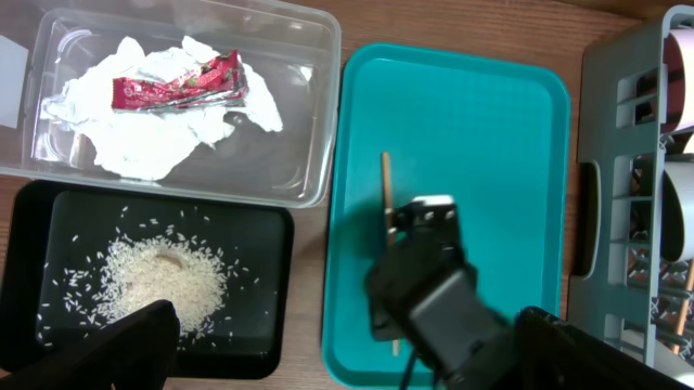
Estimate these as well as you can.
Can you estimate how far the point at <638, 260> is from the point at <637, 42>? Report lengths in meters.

Approximately 0.255m.

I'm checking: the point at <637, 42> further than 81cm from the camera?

No.

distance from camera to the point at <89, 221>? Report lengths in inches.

Approximately 15.0in.

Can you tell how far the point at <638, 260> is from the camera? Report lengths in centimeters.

Approximately 39.3cm.

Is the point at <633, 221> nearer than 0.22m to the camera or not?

No.

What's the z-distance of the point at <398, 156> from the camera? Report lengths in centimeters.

Approximately 43.9cm.

